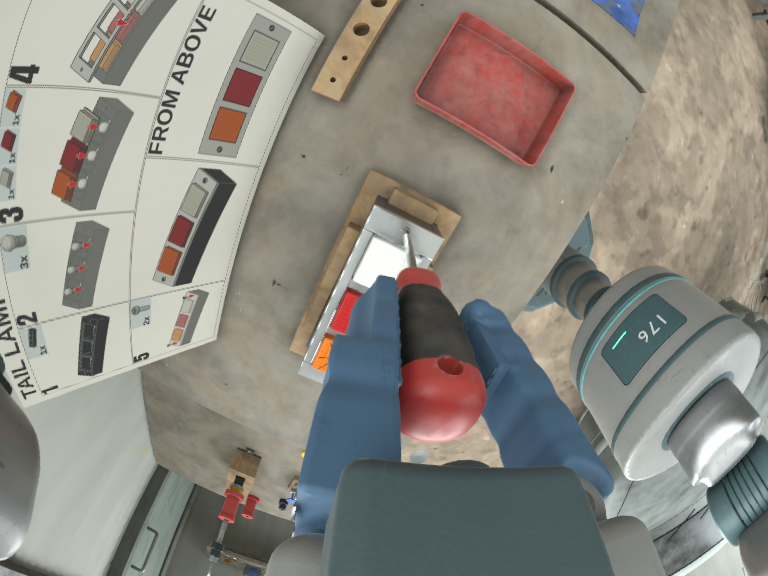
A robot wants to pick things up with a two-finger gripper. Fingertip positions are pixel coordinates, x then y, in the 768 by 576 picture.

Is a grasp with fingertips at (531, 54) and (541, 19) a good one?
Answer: No

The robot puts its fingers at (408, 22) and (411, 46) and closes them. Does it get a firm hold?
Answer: No

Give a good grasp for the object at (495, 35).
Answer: [[509, 69], [515, 34]]

